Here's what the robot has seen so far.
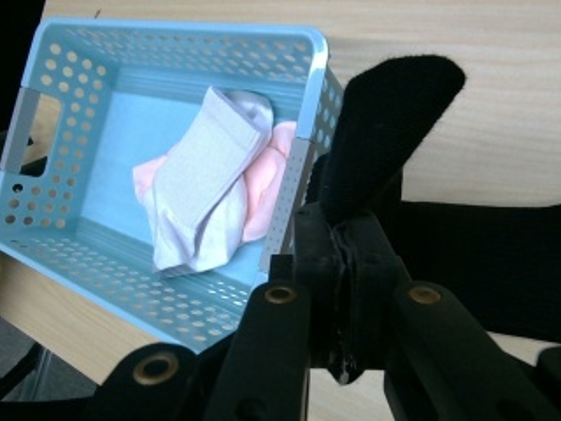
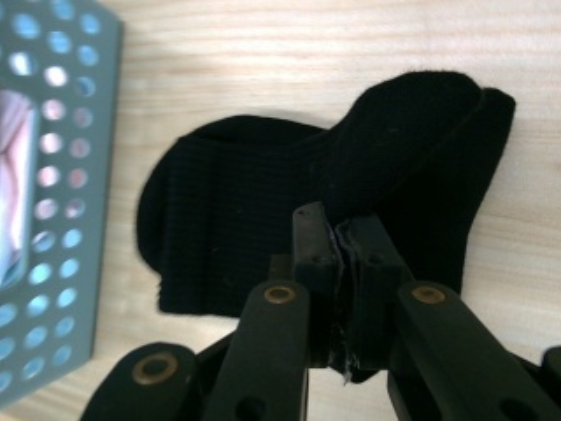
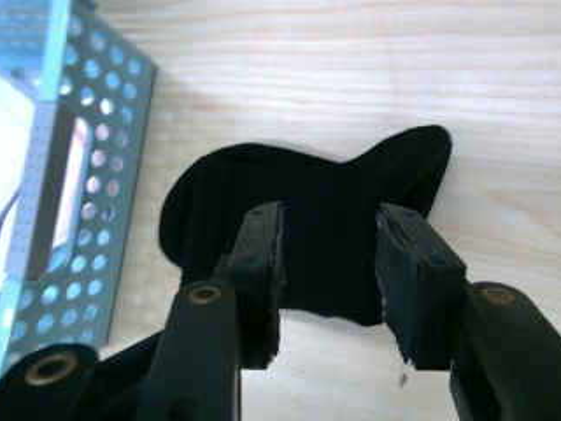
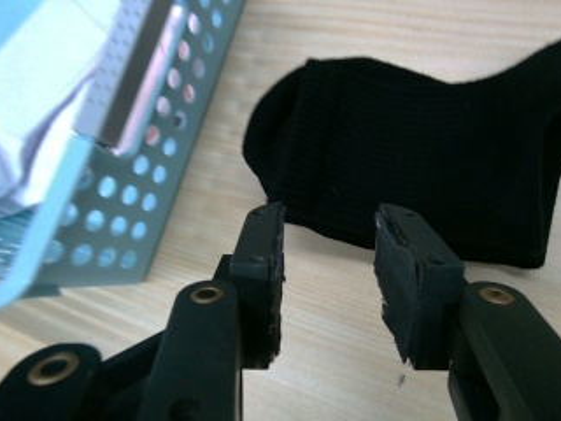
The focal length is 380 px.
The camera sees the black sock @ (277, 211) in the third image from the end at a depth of 16.5 cm.
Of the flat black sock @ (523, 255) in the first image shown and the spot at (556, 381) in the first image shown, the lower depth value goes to the spot at (556, 381) in the first image shown.
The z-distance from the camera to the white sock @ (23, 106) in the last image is 22.9 cm.
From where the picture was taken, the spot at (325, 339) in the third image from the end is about 8.2 cm away.
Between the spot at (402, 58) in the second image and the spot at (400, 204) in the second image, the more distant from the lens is the spot at (402, 58) in the second image.
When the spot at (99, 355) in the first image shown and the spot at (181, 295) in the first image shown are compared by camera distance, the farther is the spot at (99, 355) in the first image shown.
